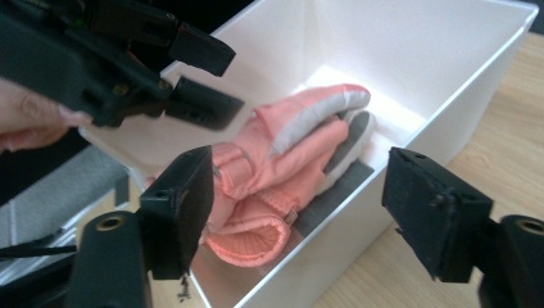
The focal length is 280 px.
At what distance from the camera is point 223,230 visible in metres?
0.199

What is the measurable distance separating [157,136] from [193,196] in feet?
0.782

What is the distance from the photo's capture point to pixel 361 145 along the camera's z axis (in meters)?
0.255

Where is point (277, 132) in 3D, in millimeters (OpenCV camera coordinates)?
(5, -16, 215)

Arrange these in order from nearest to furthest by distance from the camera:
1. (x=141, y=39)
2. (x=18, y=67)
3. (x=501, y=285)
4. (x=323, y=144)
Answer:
(x=501, y=285) < (x=18, y=67) < (x=141, y=39) < (x=323, y=144)

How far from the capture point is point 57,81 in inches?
4.35

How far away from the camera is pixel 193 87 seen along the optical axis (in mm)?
140

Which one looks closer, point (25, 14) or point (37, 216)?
point (25, 14)

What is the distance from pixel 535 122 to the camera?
282 millimetres

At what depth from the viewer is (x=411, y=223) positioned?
0.086 meters

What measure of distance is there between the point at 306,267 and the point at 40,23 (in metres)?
0.175

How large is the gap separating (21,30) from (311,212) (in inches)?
10.01

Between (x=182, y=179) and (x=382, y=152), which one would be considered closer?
(x=182, y=179)

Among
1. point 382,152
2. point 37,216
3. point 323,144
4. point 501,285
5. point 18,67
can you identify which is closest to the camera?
point 501,285

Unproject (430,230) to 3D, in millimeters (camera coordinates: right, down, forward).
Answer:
(44, 21, 76)

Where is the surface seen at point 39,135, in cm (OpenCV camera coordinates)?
(-12.5, -1.0, 14.8)

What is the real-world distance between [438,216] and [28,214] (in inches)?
68.76

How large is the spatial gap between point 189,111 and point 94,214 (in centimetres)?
32.7

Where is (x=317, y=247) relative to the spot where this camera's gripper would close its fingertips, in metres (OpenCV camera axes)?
(0.017, 0.046, 0.045)

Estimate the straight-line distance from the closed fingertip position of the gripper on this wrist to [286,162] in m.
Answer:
0.095

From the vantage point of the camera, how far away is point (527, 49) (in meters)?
0.328

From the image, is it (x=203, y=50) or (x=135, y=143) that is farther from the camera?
(x=135, y=143)

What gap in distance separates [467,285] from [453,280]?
0.676 ft

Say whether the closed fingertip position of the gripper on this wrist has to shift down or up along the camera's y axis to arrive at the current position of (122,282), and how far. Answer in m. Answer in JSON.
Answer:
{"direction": "down", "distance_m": 0.016}

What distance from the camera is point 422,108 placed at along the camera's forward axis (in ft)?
1.005

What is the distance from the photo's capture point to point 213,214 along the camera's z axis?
18.6 centimetres

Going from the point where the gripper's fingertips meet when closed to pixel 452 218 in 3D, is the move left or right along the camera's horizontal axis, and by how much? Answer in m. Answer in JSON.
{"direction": "right", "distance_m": 0.036}
